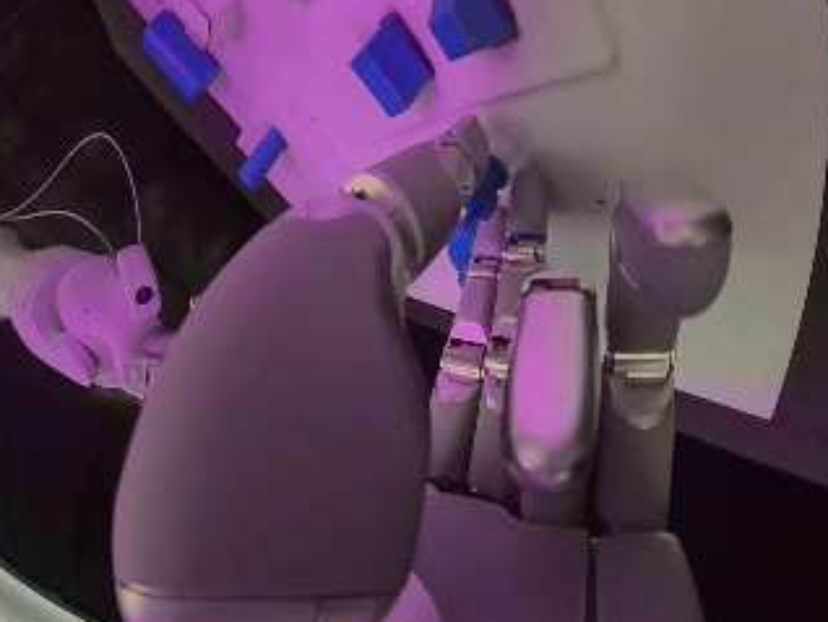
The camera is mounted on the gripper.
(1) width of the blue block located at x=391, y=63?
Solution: Approximately 1.9 cm
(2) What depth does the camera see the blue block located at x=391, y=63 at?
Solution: Approximately 10.2 cm
